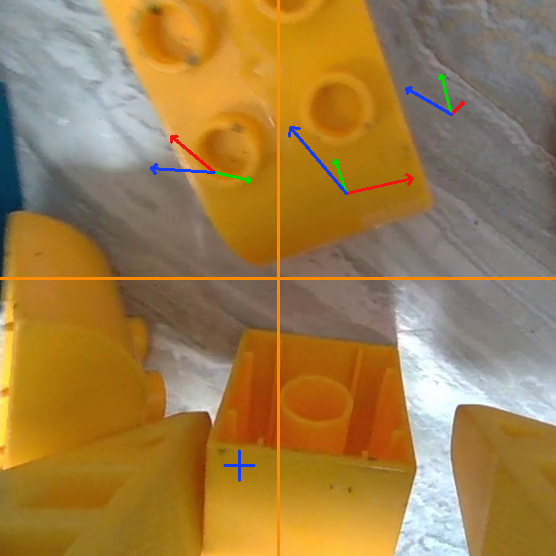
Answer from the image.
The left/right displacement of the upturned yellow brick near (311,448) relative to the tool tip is 0.004 m to the left.
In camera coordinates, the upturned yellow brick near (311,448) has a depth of 0.080 m.
